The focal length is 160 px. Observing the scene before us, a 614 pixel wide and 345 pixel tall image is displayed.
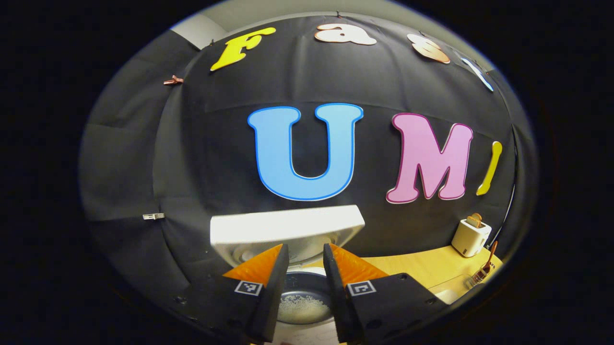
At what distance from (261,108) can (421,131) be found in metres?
0.492

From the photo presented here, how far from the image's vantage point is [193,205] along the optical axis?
544mm

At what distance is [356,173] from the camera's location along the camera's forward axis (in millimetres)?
423

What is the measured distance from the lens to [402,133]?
357 millimetres

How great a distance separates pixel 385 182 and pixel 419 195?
0.150 metres

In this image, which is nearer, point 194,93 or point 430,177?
point 430,177

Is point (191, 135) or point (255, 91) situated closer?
point (255, 91)

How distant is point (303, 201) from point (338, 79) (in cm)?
44.3

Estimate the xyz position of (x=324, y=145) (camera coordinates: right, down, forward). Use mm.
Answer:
(52, -92, 417)

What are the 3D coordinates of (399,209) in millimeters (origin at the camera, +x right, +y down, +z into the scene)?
(313, 131, 433)

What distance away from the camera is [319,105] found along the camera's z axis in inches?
15.31

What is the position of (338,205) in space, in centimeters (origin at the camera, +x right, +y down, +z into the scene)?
(10.3, 11.0, 46.6)

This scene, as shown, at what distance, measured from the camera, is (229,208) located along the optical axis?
0.540 meters

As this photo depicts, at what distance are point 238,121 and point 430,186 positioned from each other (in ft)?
2.213

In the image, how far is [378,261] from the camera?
0.507 m

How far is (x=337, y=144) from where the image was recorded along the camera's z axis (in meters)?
0.407

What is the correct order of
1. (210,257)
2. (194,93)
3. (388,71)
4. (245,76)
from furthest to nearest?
(210,257) > (194,93) > (245,76) > (388,71)

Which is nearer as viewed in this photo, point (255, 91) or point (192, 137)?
point (255, 91)

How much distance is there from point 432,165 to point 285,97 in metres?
0.513

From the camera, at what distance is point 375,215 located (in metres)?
0.456

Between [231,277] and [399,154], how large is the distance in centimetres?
46.8

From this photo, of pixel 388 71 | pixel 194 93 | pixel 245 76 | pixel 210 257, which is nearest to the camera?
pixel 388 71

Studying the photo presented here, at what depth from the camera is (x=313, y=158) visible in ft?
1.418
